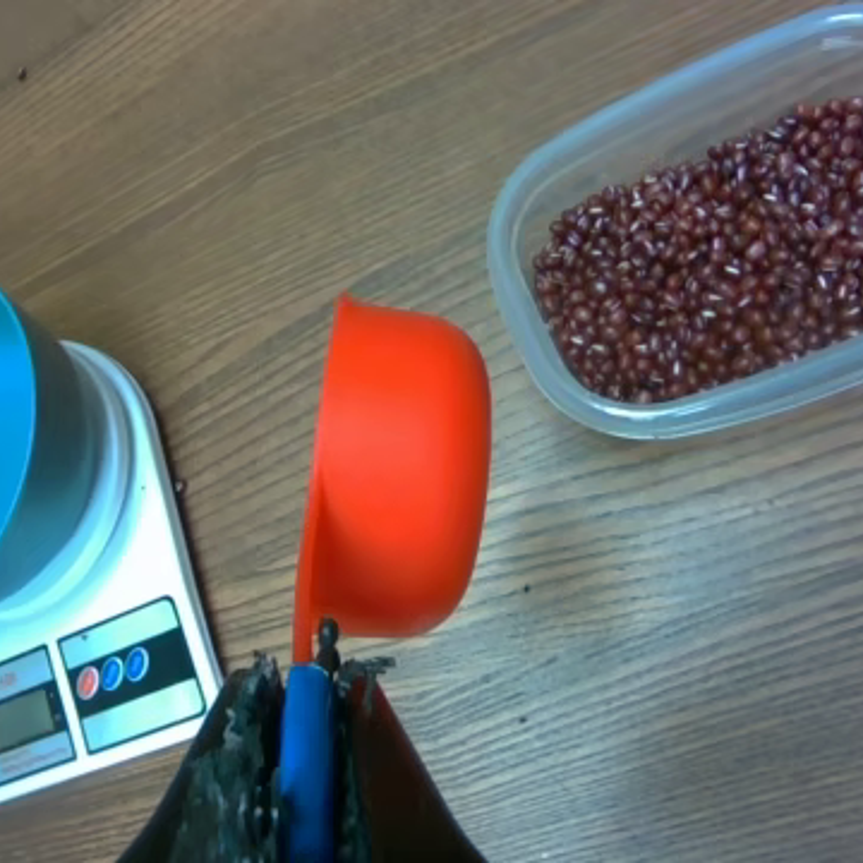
1. What does the orange scoop located at (x=406, y=439) measure lengthwise?
0.053 meters
2. Before I do anything, I need to know how wide the orange scoop located at (x=406, y=439) is.
0.027 meters
3. Pick the nearer of the scale located at (x=75, y=670) and the orange scoop located at (x=406, y=439).
the orange scoop
4. what's the real distance the scale located at (x=75, y=670) to the orange scoop located at (x=406, y=439)
0.306 meters
